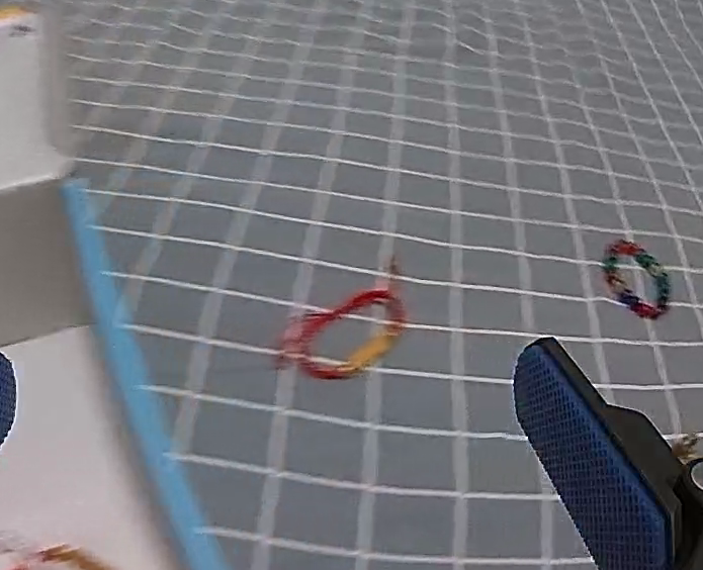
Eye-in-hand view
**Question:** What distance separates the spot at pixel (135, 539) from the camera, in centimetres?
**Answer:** 27.7 centimeters

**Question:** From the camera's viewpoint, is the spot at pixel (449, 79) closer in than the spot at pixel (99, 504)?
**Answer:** Nope

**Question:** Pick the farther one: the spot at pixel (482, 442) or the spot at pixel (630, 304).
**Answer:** The spot at pixel (630, 304)

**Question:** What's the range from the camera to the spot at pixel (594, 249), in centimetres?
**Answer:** 45.8 centimeters

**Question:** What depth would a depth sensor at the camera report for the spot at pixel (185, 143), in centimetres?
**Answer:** 47.1 centimeters

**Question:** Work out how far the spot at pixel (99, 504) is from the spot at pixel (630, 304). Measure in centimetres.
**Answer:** 36.6 centimeters

